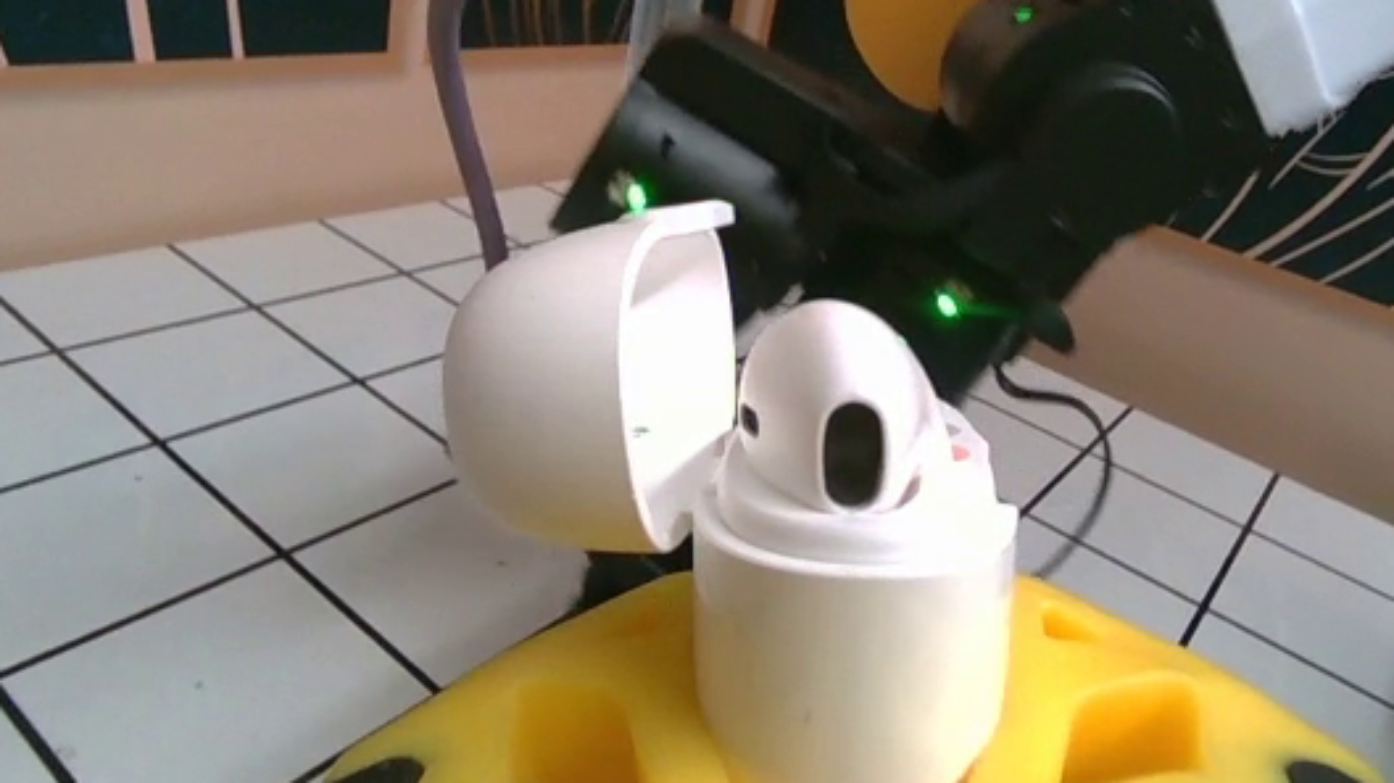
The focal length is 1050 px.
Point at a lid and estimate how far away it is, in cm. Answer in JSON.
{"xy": [588, 351], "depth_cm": 7.7}
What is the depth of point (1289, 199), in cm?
70.0
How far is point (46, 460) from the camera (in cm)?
43.8
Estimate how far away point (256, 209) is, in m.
0.693
